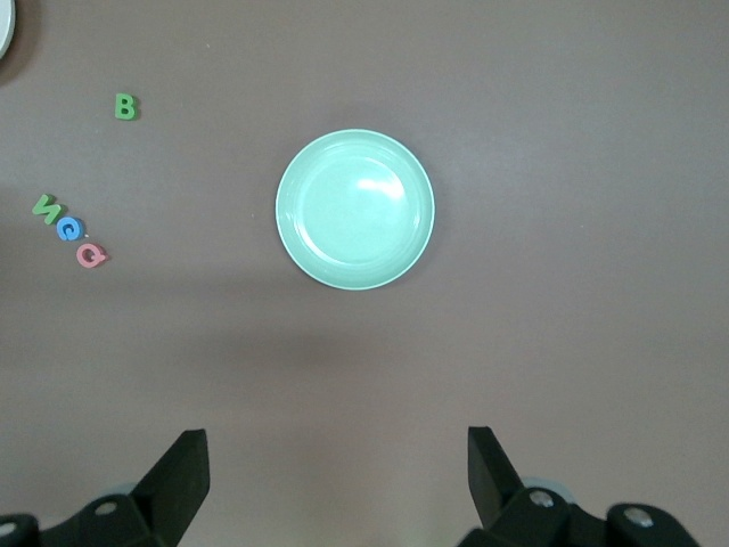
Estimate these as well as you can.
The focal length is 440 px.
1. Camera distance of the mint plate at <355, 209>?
22.3 inches
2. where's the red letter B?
The letter B is green, not red, and it's in the upper left.
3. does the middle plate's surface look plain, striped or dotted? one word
Plain
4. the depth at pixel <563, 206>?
22.0 inches
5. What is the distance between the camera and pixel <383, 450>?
24.2 inches
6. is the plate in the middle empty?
Yes, there's nothing on it.
